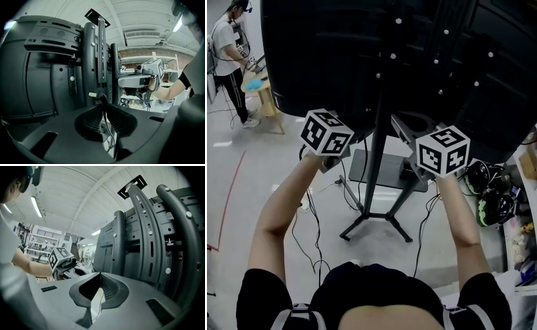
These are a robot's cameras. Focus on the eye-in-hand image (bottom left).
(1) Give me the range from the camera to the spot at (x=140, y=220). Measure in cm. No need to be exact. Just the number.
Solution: 14
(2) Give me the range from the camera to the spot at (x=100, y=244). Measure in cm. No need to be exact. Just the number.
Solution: 37
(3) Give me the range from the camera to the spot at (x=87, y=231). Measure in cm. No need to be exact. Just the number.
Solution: 324
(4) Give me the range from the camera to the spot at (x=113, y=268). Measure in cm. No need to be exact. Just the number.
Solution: 16
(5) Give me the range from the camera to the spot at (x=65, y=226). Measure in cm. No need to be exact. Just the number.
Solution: 247
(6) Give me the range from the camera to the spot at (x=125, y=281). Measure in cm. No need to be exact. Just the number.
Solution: 6
